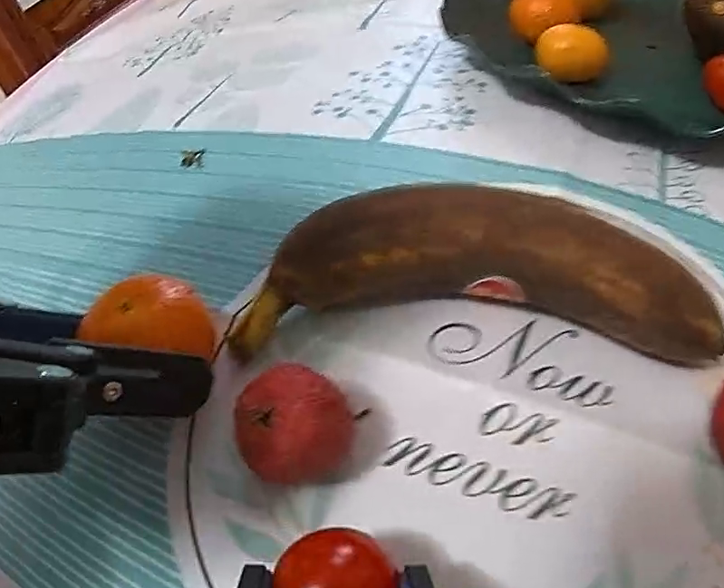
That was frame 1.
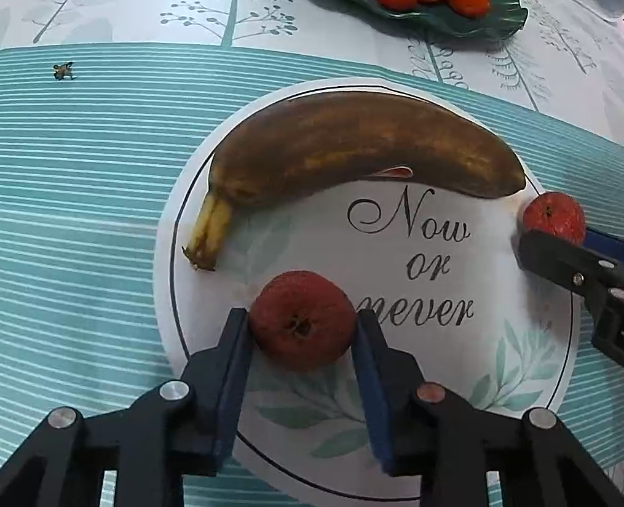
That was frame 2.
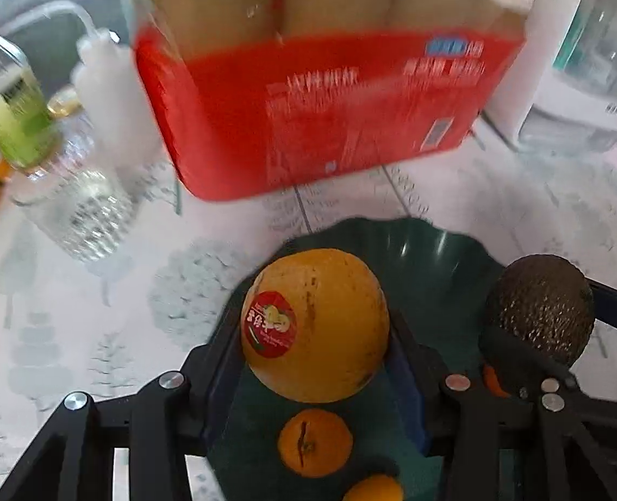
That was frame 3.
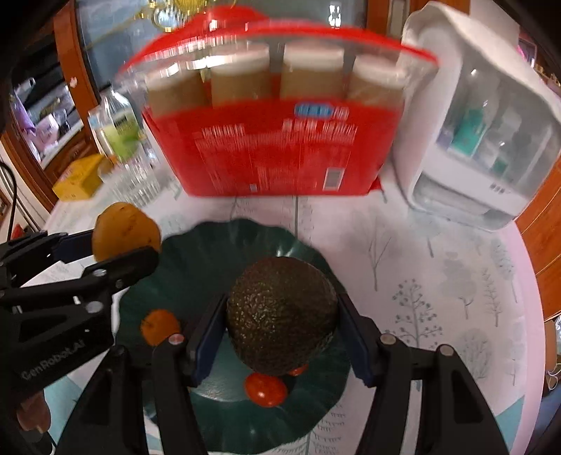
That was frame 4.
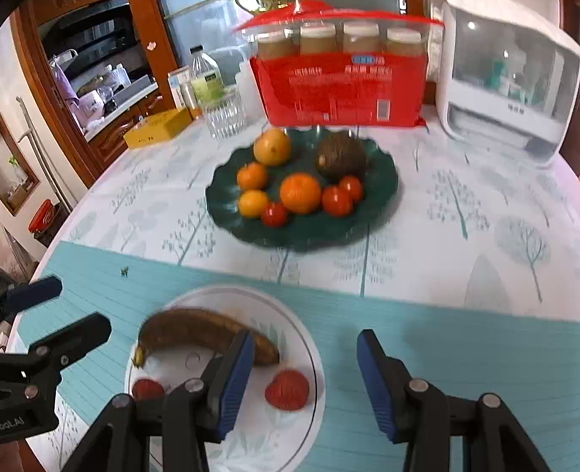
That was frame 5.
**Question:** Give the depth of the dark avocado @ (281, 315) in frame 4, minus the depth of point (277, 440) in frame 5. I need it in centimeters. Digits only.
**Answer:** -6.6

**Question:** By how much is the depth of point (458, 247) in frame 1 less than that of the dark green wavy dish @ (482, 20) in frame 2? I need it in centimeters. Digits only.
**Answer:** 7.1

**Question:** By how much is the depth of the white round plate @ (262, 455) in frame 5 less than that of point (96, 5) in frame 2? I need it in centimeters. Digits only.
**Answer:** 3.3

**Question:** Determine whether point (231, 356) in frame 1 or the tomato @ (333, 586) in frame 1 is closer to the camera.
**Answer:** tomato @ (333, 586) in frame 1

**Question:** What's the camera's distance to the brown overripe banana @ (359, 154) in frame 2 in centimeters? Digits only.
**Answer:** 13.6

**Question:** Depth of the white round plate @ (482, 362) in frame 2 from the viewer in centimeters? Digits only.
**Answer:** 14.2

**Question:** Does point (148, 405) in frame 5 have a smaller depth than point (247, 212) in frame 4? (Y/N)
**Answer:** Y.

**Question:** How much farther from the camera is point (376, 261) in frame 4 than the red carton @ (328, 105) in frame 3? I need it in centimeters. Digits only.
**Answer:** 3.9

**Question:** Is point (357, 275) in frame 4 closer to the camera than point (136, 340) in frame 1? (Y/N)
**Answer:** N.

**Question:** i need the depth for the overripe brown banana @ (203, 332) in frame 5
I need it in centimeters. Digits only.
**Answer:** 19.3

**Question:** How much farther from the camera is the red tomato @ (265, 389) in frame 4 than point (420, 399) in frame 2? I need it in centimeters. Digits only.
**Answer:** 6.4

